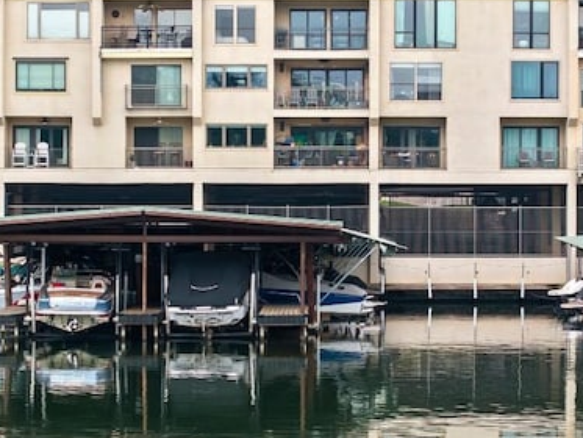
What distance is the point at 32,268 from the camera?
61.3m

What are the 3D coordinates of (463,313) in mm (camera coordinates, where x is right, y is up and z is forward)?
(7672, -4221, 71291)

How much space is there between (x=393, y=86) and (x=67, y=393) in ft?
125

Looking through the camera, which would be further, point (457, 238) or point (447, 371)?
point (457, 238)

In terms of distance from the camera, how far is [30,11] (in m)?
78.5

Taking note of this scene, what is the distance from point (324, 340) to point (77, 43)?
86.1 feet

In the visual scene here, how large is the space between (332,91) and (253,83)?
3.91 meters

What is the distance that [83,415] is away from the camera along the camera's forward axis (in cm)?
3983

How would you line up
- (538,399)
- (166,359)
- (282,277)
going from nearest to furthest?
1. (538,399)
2. (166,359)
3. (282,277)

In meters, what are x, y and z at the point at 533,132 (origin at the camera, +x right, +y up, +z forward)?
(11.98, 4.29, 78.85)

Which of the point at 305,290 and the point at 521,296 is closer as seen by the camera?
the point at 305,290

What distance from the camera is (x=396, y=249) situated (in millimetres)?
76094

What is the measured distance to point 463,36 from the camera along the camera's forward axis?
78096 millimetres

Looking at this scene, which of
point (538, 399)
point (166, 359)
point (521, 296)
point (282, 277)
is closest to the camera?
point (538, 399)

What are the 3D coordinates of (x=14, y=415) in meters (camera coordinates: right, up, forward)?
(-6.83, -4.85, 39.81)

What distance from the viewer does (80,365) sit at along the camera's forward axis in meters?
50.8

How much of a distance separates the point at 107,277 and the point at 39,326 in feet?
10.3

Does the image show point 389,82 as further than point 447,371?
Yes

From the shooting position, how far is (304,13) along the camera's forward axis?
79614 mm

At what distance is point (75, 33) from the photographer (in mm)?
78748

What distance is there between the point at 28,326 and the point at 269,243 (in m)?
9.68

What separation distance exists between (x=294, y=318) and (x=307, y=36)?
2614 centimetres

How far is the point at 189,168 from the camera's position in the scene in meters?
78.7
